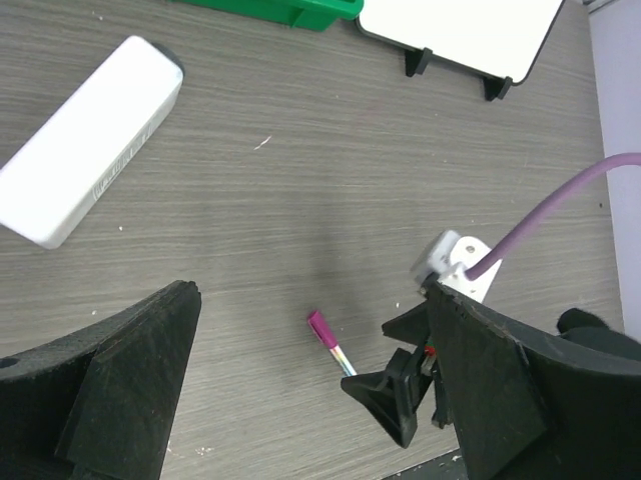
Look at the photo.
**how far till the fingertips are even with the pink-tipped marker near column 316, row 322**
approx. 11.3 cm

